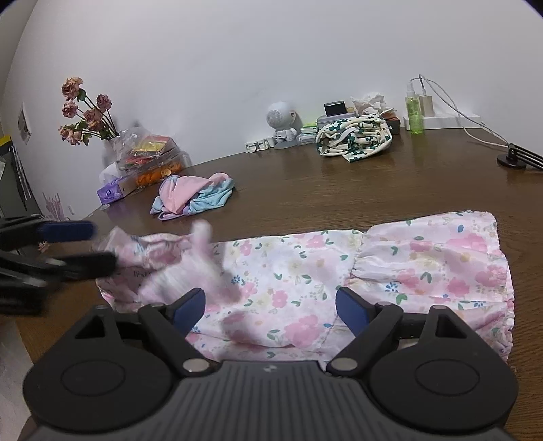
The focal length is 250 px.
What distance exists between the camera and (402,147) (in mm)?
439

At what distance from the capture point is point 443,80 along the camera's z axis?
467mm

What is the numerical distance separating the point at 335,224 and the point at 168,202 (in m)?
0.329

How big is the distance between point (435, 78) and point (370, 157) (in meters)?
0.368

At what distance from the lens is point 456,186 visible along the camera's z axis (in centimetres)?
26.3

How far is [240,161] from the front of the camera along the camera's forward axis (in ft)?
2.300

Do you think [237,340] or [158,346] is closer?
[158,346]

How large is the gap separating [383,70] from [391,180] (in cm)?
42.4

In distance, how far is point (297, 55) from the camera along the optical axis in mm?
590

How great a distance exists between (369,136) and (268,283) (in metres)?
0.376

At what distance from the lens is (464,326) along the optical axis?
0.063 meters

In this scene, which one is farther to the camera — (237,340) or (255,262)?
(255,262)

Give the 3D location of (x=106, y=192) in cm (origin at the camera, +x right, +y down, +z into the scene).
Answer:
(-65.8, -15.0, 84.3)

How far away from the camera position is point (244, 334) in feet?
0.545

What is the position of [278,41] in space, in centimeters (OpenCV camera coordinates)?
(1.9, -54.4, 58.0)

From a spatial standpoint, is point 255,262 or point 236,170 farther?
point 236,170

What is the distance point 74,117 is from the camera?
34.73 inches

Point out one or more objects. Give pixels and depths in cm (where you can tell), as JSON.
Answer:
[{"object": "charger cable", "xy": [475, 132]}, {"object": "tissue box", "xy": [110, 193], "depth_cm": 84.3}, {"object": "green bottle", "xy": [414, 112], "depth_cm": 48.6}, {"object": "brown wooden table", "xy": [339, 190], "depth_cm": 35.0}, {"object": "pink floral garment", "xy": [305, 271], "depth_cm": 19.3}]
